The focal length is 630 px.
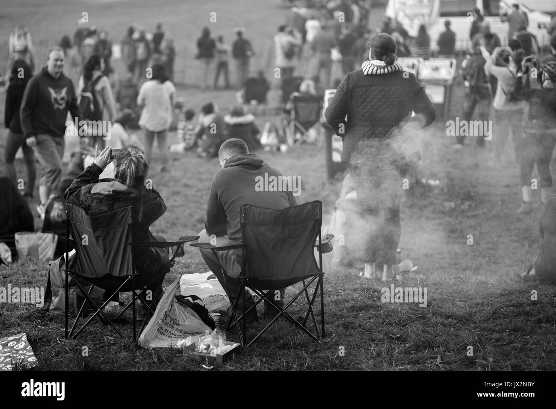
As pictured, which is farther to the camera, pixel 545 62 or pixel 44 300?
pixel 545 62

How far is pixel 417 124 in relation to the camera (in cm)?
525

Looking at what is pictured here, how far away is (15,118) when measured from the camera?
8273 mm

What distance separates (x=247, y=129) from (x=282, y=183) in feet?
25.3

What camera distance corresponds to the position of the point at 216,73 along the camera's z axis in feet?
59.0

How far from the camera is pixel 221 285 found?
14.5 ft

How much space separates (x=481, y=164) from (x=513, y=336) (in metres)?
6.50

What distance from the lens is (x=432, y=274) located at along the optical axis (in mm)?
5949

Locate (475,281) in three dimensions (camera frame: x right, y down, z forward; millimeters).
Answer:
(1711, 664, 5414)

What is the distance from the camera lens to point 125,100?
1464cm

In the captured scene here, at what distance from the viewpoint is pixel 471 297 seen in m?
4.88

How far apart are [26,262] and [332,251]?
3067mm

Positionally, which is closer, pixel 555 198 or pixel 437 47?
pixel 555 198

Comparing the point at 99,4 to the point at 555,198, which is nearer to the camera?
the point at 555,198

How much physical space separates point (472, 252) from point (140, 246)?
468cm

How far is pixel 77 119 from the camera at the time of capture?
859 centimetres

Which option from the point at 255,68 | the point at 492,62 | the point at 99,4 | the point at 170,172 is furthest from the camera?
the point at 99,4

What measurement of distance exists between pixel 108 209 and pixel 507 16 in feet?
44.4

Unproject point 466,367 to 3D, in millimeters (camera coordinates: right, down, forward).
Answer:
(1110, 957, 3680)

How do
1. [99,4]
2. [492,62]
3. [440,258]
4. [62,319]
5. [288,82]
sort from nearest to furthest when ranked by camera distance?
1. [62,319]
2. [440,258]
3. [492,62]
4. [288,82]
5. [99,4]

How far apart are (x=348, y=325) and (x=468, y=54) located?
28.3ft

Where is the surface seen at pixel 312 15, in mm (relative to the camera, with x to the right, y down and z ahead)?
(1130, -6198, 20547)

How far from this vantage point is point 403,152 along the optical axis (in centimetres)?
523
